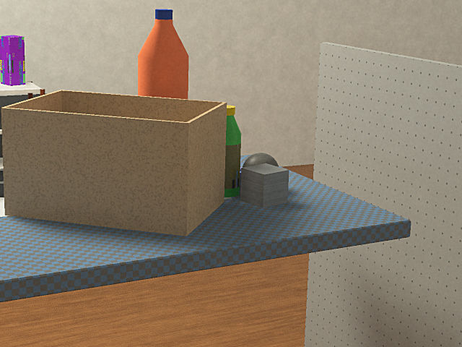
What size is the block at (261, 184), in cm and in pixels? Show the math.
True size ≈ 7.9 cm
Opposite edges: (240, 184), (287, 186)
Apparent size = √((287 - 240)² + (186 - 184)²) = 47 px
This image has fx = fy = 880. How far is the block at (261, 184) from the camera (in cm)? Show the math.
Distance from the camera = focal length × true size / apparent size = 880 × 7.9 / 47 = 147.9 cm
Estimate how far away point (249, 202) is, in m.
1.491
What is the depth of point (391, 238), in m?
1.412
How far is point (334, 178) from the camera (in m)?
1.891
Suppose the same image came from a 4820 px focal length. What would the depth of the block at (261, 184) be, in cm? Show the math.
Distance from the camera = focal length × true size / apparent size = 4820 × 7.9 / 47 = 810.2 cm
